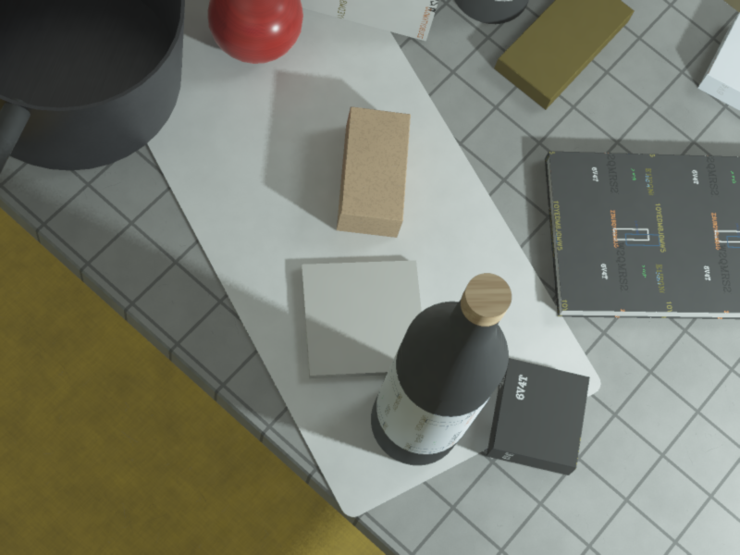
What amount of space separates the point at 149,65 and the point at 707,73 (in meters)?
0.513

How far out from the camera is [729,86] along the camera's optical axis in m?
1.287

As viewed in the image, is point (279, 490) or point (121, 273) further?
point (279, 490)

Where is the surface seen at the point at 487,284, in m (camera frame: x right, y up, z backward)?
(0.075, -0.004, -0.884)

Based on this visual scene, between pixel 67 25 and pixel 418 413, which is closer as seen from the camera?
pixel 418 413

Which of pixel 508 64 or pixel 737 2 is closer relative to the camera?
pixel 508 64

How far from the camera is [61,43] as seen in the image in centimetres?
124.2

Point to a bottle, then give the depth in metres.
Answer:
(443, 374), 0.956 metres

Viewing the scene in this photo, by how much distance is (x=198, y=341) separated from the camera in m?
1.164

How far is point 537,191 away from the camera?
125.4 centimetres

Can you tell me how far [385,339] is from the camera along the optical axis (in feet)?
3.851

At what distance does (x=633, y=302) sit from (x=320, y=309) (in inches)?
10.65

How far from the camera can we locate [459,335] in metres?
0.921

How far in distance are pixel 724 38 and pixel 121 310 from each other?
24.37 inches

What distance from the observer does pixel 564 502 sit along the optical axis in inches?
45.38

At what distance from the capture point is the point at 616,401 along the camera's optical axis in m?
1.190

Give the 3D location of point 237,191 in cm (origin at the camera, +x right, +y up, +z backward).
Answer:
(-11.6, 7.4, -121.5)

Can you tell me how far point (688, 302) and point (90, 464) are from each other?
98.4cm
